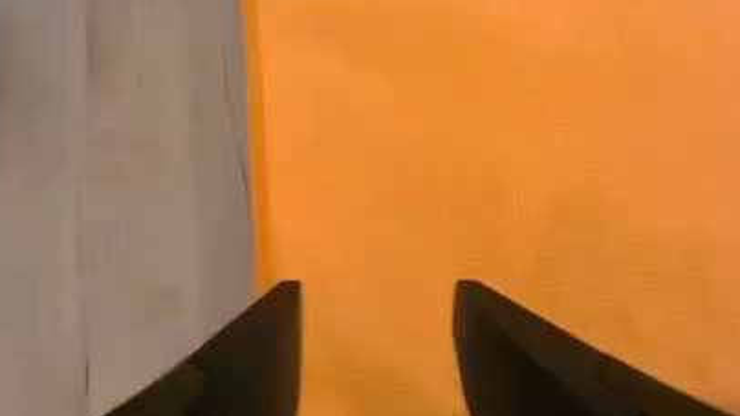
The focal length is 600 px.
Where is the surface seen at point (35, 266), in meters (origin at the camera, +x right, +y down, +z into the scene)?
(-0.125, 0.022, 0.215)

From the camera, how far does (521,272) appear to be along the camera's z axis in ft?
0.54

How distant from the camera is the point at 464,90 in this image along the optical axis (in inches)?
7.19

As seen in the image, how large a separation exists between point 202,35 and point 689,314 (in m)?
0.18

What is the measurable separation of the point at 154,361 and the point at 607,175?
0.15 meters

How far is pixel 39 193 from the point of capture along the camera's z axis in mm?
223

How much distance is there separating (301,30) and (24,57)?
0.424 feet

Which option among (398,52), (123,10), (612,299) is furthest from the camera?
(123,10)

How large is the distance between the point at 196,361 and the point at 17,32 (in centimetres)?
23.9

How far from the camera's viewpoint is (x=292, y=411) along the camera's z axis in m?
0.09

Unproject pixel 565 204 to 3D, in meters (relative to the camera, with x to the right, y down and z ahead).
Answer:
(0.053, -0.001, 0.167)

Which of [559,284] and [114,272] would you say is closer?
[559,284]

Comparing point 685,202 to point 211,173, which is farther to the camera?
point 211,173

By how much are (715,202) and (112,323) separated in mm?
189

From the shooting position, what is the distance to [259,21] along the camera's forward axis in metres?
0.21

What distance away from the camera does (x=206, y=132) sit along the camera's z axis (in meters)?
0.21

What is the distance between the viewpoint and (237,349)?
0.08 m

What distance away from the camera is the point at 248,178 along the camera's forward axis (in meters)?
0.20

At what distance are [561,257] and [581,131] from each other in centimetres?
3.7

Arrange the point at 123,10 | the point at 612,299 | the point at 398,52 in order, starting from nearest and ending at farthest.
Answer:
the point at 612,299 < the point at 398,52 < the point at 123,10

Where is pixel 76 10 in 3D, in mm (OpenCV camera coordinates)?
(-124, -83, 241)

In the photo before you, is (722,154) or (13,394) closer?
(722,154)

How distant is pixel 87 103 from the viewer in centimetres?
22.8
